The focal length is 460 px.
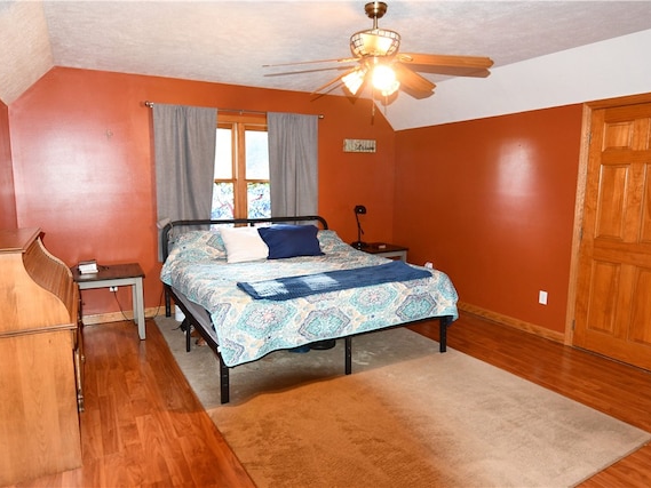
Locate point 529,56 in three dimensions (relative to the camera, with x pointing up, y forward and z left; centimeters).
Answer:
(153, 374, -166)

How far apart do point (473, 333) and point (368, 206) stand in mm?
2158

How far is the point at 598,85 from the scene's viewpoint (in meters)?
3.61

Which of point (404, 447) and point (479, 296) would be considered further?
point (479, 296)

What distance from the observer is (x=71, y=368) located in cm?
225

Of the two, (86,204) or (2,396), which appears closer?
(2,396)

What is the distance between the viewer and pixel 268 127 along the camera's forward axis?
4984 mm

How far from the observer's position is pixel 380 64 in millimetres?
2587

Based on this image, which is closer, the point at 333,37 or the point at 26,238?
the point at 26,238

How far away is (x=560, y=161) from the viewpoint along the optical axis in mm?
4061

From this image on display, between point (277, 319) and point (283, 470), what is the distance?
95cm

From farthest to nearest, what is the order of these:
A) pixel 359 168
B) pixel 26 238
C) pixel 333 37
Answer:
pixel 359 168 > pixel 333 37 > pixel 26 238

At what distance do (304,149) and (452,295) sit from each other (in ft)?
8.04

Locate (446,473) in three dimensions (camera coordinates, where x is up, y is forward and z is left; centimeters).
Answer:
(-114, 227, -60)

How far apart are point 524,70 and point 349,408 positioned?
10.3 feet

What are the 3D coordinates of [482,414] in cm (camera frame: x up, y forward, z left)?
(-105, 284, -97)

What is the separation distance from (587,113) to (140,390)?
13.4ft

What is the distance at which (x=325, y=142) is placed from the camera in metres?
5.41

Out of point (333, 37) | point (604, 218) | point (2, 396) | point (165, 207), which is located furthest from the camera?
point (165, 207)

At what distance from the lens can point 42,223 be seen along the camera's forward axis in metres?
4.13

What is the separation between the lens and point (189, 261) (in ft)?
13.6

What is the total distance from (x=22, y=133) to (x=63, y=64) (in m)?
0.70

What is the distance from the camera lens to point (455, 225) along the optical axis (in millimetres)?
5177
